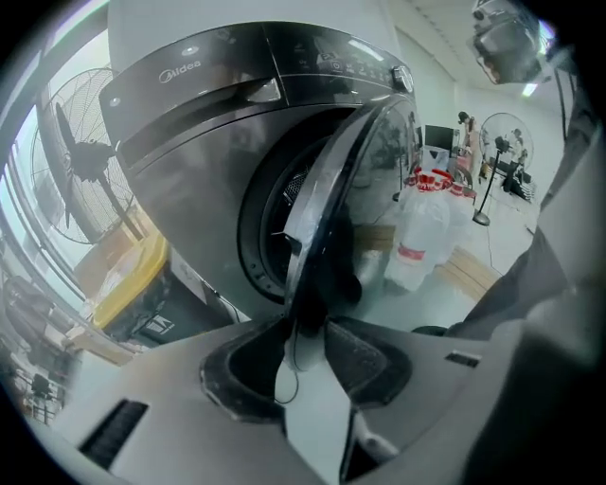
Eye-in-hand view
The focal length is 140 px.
The distance between the camera and the surface at (243, 290) comes out to 10.5 inches.
A string stretched from the surface at (243, 290) to the surface at (233, 239) would measure 4.7 inches.
In this photo, of the surface at (245, 267) and the surface at (427, 309), the more distant one is the surface at (427, 309).
Of the pair the surface at (282, 164) and the surface at (202, 316), the one farther out is the surface at (202, 316).
In camera coordinates, the surface at (412, 310) has a depth of 21.7 inches.
